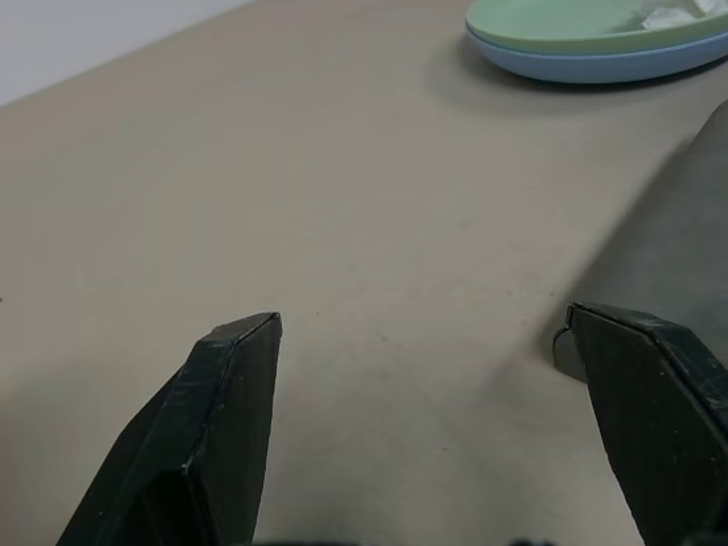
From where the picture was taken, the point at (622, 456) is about 84 millimeters away.
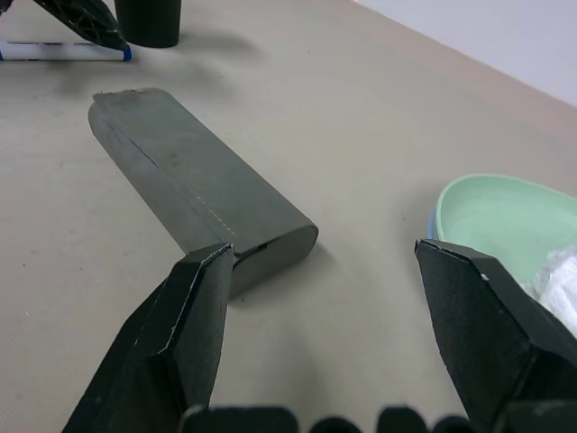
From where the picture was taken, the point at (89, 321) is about 140 millimeters away.
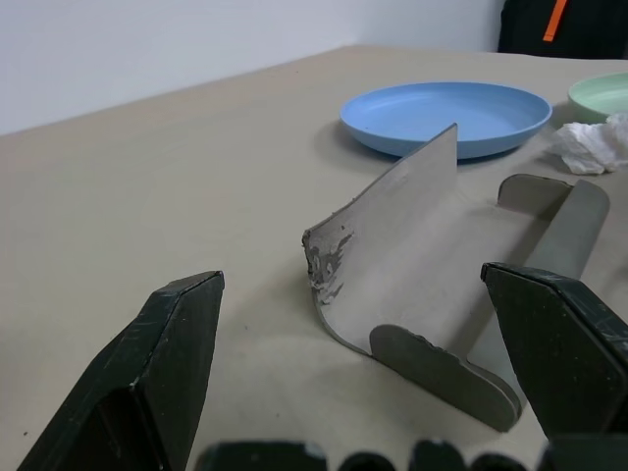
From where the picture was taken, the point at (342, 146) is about 353 millimeters away.
